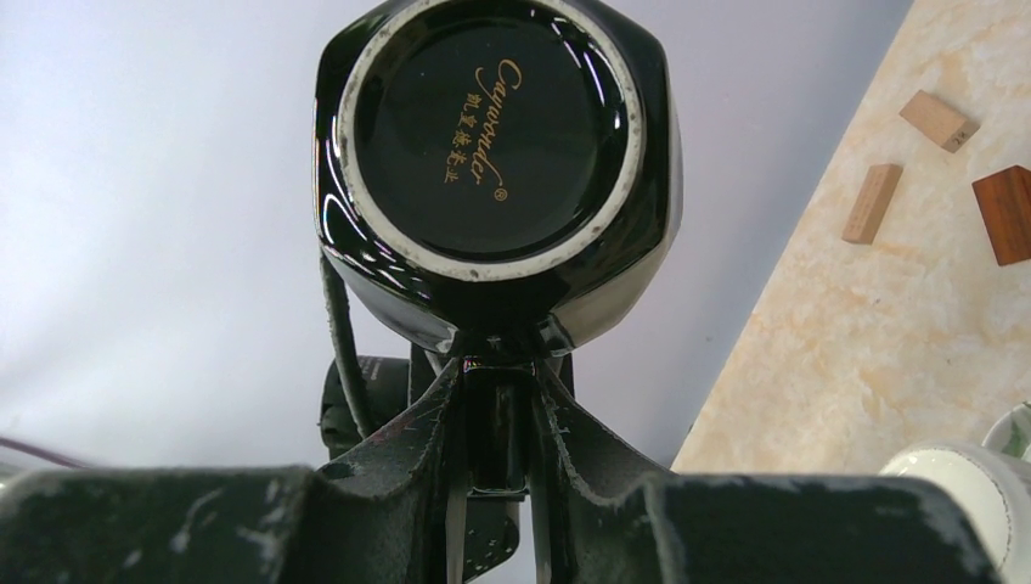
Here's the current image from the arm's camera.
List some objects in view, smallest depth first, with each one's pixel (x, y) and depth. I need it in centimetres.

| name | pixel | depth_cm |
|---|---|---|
| white cup | [993, 489] | 23.8 |
| light wooden block | [942, 124] | 43.9 |
| light wooden block | [879, 185] | 48.6 |

